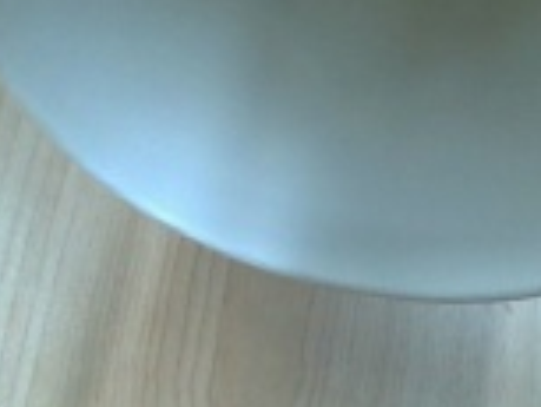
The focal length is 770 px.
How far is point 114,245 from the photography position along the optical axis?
18.4 cm

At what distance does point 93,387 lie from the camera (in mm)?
172

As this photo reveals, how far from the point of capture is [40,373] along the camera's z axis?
0.557 ft

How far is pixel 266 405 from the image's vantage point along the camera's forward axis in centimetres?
18.0

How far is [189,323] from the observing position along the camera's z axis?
182mm

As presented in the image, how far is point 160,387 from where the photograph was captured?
0.575 ft

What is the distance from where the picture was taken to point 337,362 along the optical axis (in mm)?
187
